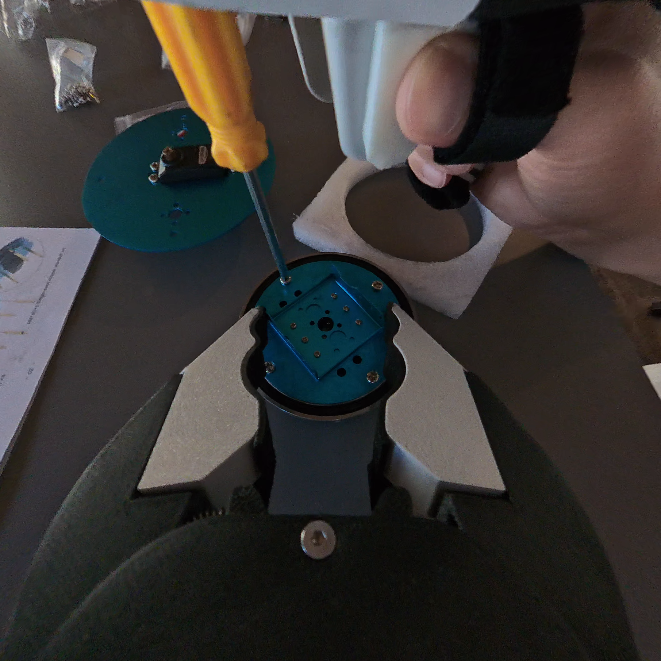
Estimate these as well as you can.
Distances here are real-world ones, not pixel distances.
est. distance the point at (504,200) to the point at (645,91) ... 56 mm
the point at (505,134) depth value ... 73 mm
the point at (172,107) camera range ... 258 mm
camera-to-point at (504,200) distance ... 138 mm
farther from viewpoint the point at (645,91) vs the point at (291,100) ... the point at (291,100)
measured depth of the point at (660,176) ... 103 mm
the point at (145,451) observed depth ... 68 mm
